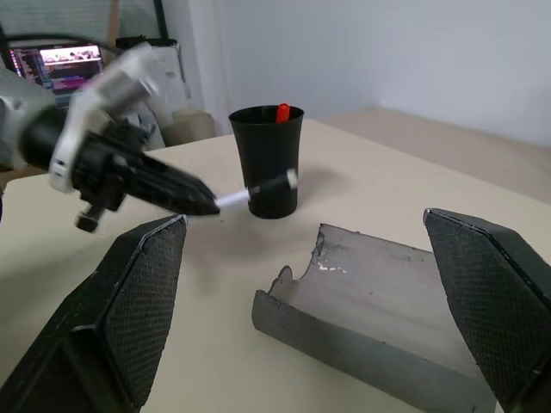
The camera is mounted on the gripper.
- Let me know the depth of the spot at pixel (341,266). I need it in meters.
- The spot at pixel (341,266) sits about 0.302 m away.
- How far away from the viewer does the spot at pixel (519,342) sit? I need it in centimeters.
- 6.3 cm.
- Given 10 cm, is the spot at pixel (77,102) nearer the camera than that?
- no
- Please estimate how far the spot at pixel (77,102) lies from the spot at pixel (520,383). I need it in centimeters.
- Roughly 26.9 cm in a straight line.
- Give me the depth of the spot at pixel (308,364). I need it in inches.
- The depth is 8.7 in.
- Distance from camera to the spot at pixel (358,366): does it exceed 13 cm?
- yes
